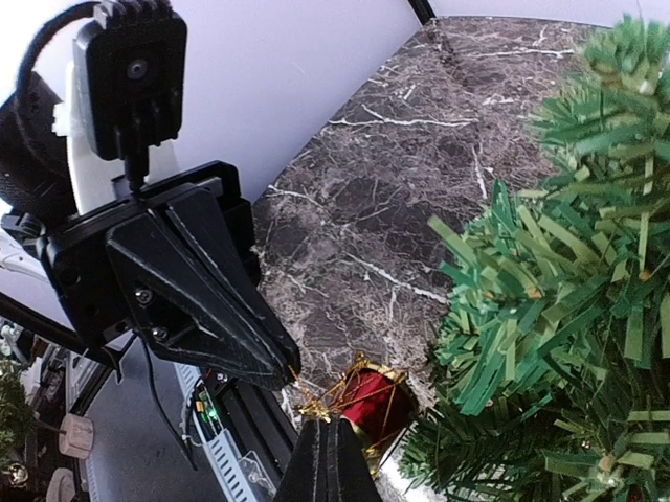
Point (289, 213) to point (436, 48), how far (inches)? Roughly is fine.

16

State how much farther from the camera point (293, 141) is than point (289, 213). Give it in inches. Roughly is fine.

5

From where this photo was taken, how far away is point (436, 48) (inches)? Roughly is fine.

22

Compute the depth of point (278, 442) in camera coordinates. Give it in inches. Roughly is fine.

14

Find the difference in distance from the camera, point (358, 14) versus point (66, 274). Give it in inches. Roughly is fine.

19

